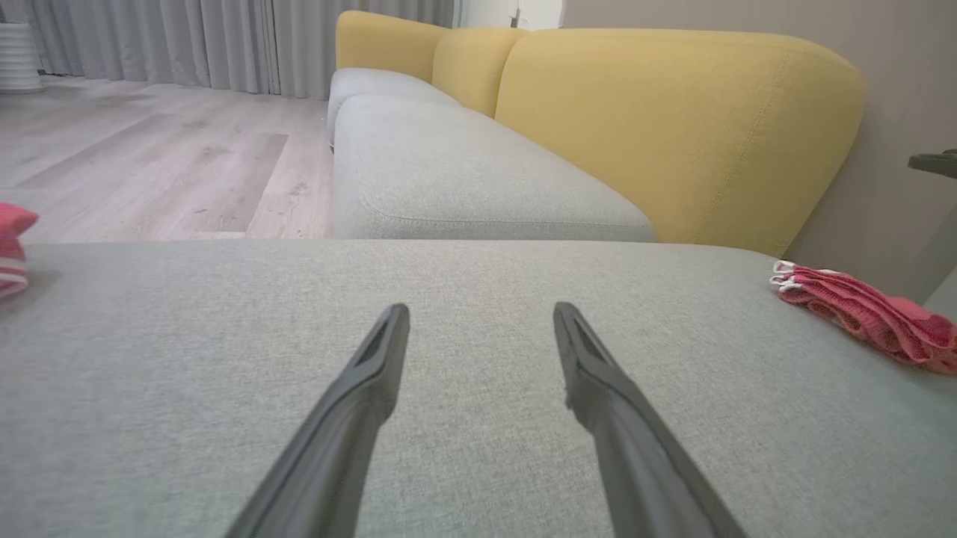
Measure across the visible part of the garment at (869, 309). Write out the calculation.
True size ~ 4.8 cm
Opposite edges: (856, 338), (879, 290)
Size in the image = sqrt((879 - 856)**2 + (338 - 290)**2) = 53 px
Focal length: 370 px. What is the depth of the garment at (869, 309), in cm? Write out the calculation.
Distance from the camera = focal length * true size / size in the image = 370 * 4.8 / 53 = 33.5 cm
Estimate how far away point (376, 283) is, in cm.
27.5
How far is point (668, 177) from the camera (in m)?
0.722
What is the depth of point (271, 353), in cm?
19.9
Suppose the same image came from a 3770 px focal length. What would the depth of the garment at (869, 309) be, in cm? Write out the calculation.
Distance from the camera = focal length * true size / size in the image = 3770 * 4.8 / 53 = 341.4 cm
